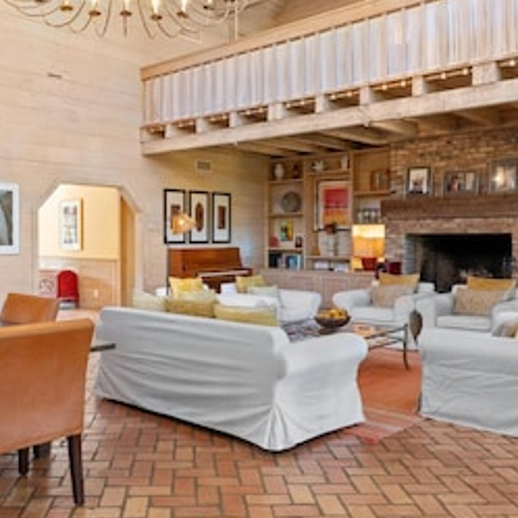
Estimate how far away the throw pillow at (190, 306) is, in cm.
432.0
